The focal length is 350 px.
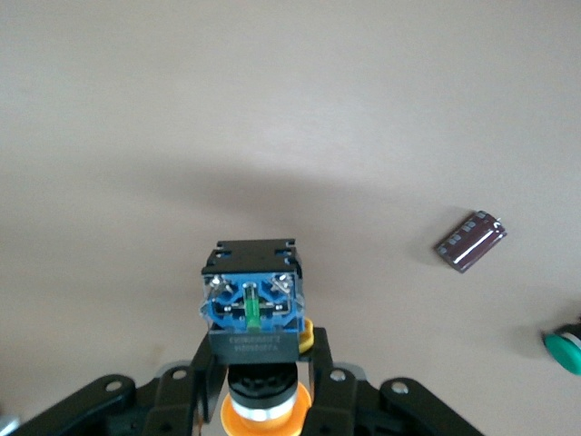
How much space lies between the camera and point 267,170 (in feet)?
1.020

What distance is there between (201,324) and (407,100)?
278 mm

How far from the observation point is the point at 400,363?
0.342 metres

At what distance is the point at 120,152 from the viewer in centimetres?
30.9

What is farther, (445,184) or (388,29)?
(445,184)

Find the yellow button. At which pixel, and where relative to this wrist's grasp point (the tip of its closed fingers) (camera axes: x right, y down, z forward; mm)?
(253, 341), offset (-4, -15, -35)

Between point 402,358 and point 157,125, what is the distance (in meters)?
0.315

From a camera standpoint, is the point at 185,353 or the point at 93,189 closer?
the point at 93,189

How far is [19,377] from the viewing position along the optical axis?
0.347 metres

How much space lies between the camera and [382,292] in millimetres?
329

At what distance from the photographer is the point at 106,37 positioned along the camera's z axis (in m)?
0.293

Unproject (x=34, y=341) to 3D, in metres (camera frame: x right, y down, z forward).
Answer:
(-0.253, 0.120, 0.341)

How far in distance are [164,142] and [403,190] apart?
215mm

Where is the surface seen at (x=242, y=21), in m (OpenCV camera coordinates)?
(-0.042, -0.165, 0.290)

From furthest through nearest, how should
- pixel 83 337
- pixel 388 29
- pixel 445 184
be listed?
pixel 83 337, pixel 445 184, pixel 388 29

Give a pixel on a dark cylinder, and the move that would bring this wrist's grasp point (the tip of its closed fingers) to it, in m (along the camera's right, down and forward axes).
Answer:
[468, 240], offset (0.161, -0.042, 0.134)

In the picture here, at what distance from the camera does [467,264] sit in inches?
11.79

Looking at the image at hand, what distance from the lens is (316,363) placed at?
127 millimetres

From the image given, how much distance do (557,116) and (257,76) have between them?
10.29 inches
